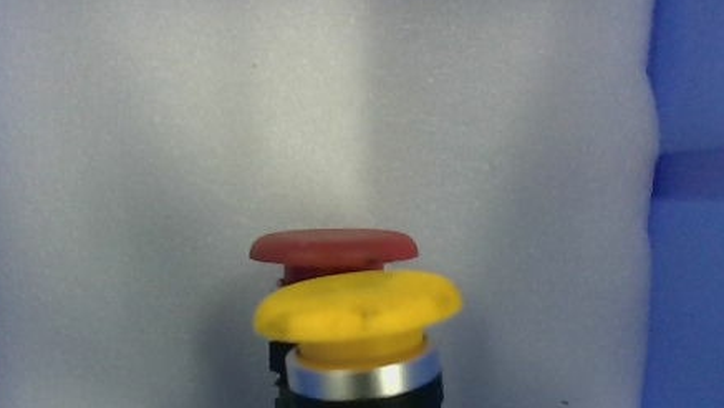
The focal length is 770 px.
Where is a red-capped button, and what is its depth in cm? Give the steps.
Location: (317, 251)
Edge pixels: (263, 261), (412, 239)
Size in the image = sqrt((412 - 263)^2 + (261 - 239)^2) = 151 px
Real size: about 3.5 cm
Depth = focal length * real size / size in the image = 770 * 3.5 / 151 = 17.8 cm
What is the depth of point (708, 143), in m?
0.181
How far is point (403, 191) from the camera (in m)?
0.204
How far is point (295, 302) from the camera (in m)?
0.138
